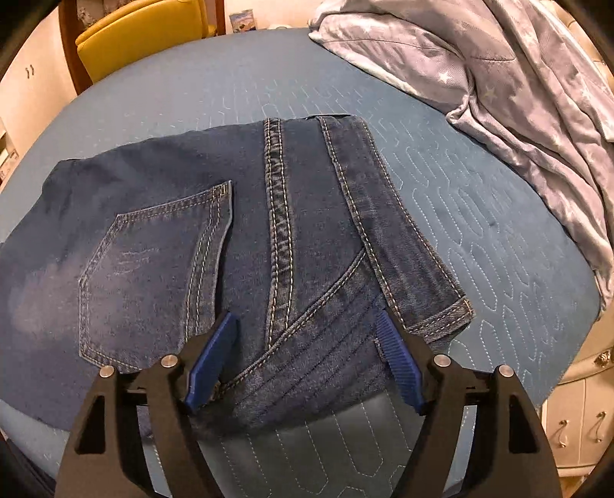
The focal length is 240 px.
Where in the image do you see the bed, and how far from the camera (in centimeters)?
[499, 238], 18.8 centimeters

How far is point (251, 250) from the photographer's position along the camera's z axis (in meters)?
0.129

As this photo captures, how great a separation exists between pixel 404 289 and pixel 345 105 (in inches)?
11.30

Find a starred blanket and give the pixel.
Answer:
(518, 77)

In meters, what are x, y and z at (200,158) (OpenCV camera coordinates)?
(-0.082, -0.073, 0.156)

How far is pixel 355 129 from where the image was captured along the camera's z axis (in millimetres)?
169

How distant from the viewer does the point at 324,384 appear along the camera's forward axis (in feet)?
0.363

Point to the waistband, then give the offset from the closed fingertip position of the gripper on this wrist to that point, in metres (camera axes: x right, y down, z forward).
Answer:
[392, 234], offset (0.047, -0.049, 0.005)

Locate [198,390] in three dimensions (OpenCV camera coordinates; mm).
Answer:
(-37, 45, 64)

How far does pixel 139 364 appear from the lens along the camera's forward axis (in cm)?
10.0

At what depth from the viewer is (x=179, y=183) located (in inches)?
6.09

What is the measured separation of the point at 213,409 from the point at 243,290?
0.068 meters

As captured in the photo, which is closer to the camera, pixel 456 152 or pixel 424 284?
pixel 424 284

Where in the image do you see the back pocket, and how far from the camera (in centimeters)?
(154,276), 12.8 centimeters

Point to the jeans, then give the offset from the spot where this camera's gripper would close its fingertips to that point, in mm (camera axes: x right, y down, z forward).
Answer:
(192,245), offset (-72, -42, 3)

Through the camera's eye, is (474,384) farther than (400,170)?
No

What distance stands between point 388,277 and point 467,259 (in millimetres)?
103

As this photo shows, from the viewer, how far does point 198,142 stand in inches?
6.28

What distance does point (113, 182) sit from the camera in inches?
6.28

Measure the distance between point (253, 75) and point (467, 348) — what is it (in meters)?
0.520

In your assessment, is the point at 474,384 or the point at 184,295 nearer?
the point at 474,384

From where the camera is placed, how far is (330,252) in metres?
0.131
